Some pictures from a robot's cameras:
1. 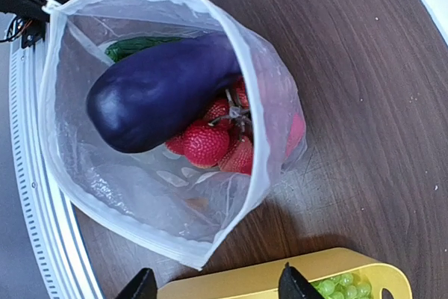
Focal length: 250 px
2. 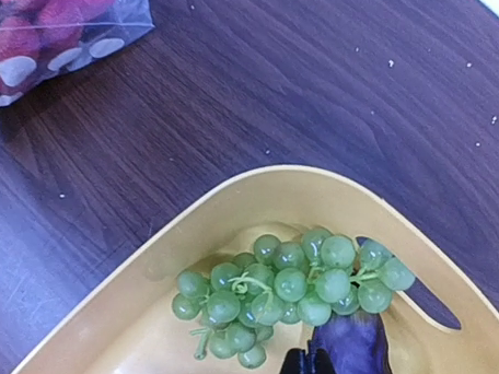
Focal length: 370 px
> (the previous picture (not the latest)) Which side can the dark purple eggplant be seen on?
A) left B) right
A)
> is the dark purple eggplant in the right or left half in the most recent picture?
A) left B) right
B)
